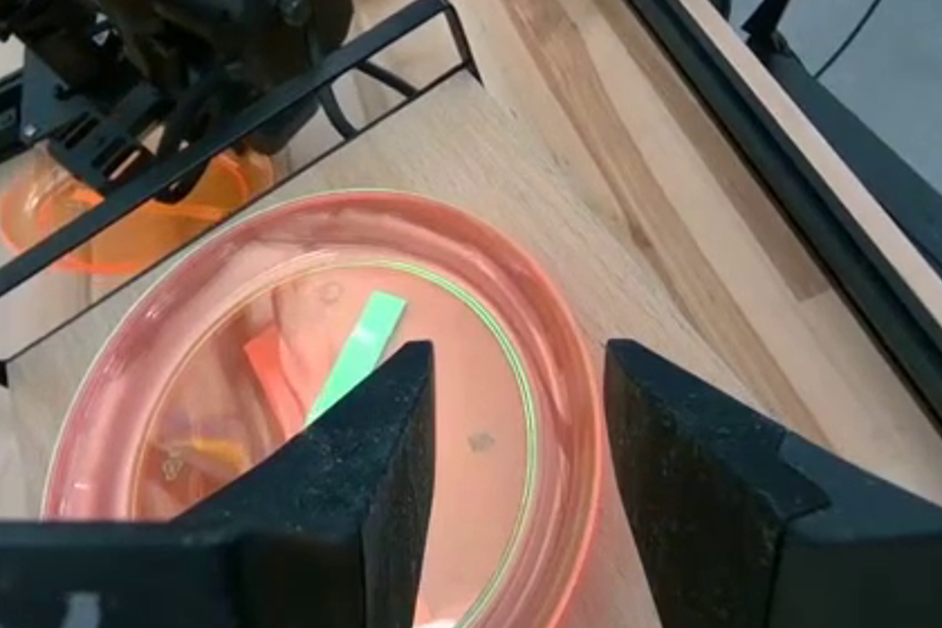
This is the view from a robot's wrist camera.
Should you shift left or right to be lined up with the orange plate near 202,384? Left.
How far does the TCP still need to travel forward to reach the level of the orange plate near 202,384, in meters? Around 0.096 m.
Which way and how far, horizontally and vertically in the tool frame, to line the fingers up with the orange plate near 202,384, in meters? 0.089 m left, 0.063 m down.
